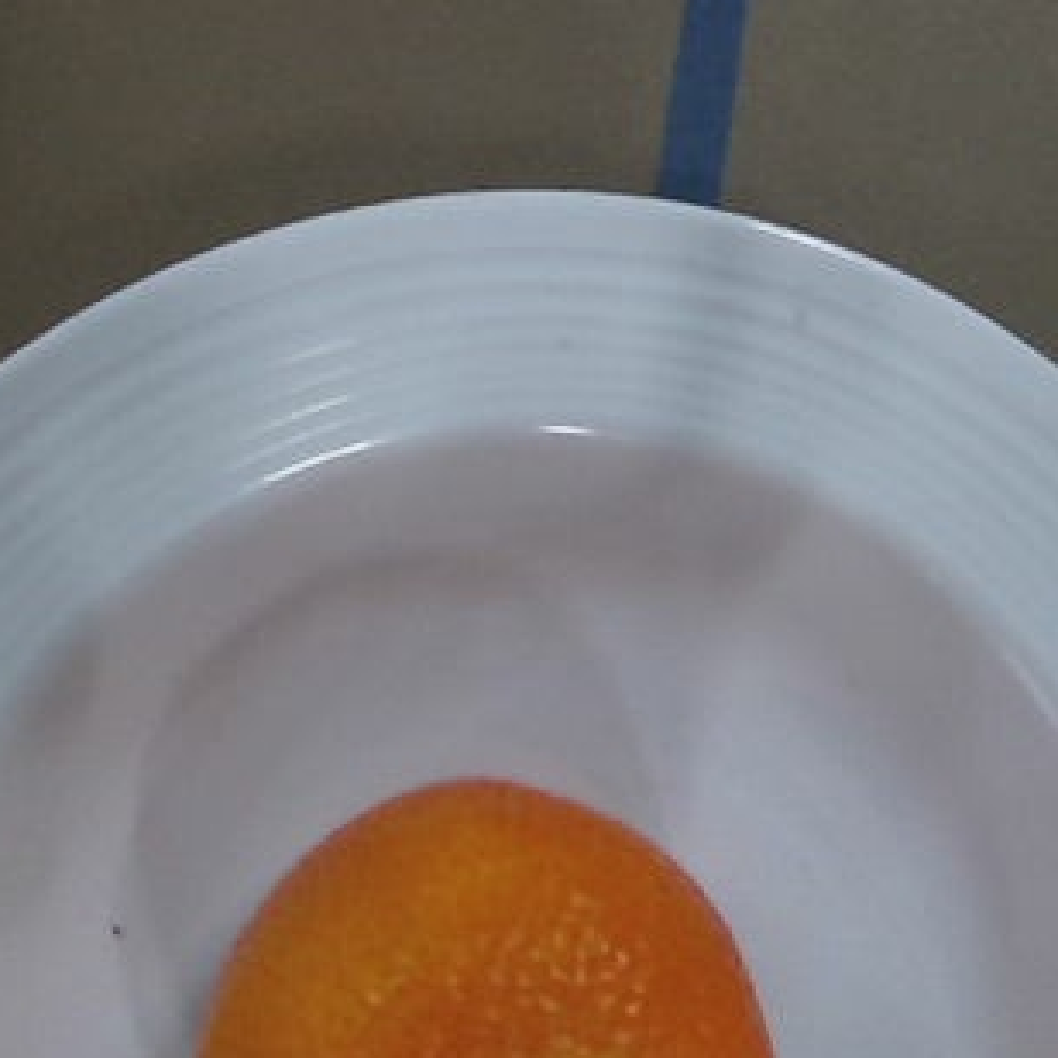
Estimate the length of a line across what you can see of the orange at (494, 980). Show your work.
Actual size ≈ 5.9 cm
Endpoints: (221, 980), (747, 980)
Size in the image = 747 - 221 = 526 px
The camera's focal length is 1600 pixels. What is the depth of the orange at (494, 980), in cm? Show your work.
Depth = focal length × actual size / size in the image = 1600 × 5.9 / 526 = 17.9 cm
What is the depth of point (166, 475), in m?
0.196
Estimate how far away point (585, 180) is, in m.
0.242
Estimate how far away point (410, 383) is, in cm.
20.2
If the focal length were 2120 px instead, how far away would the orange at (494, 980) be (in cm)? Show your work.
Depth = focal length × actual size / size in the image = 2120 × 5.9 / 526 = 23.8 cm
